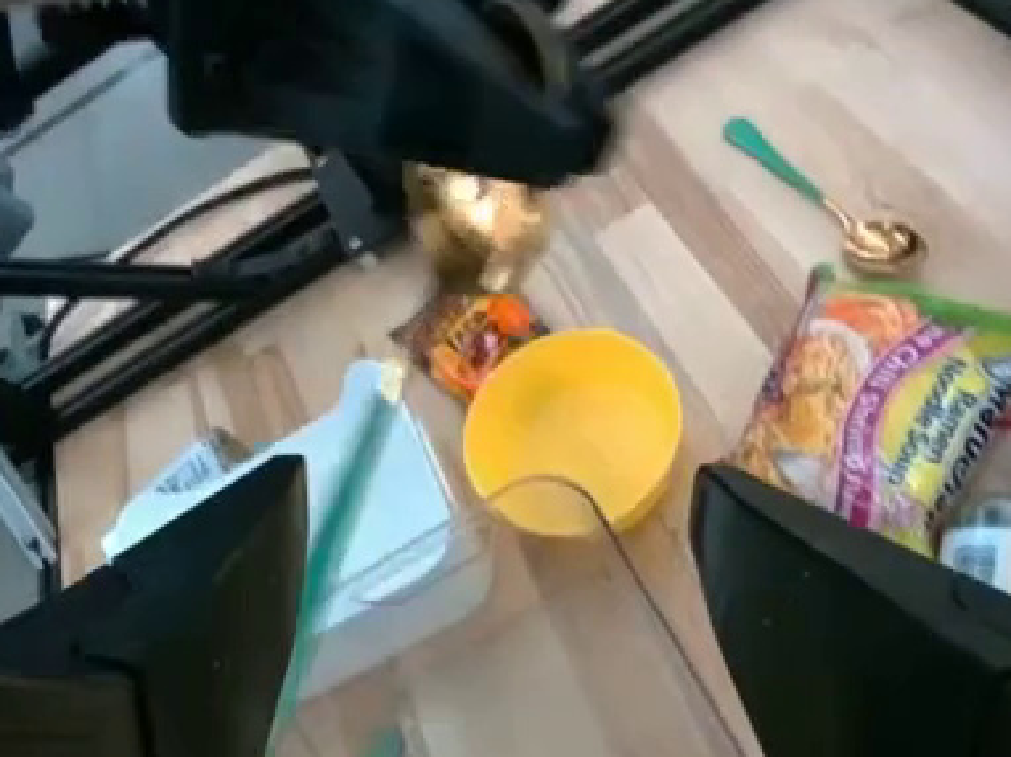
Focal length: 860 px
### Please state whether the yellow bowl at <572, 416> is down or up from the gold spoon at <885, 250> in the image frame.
Down

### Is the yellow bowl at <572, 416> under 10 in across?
Yes

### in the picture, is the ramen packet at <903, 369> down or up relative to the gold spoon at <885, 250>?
Down

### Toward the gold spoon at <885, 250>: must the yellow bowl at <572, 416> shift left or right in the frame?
Right

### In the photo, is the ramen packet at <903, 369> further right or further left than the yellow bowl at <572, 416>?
Right

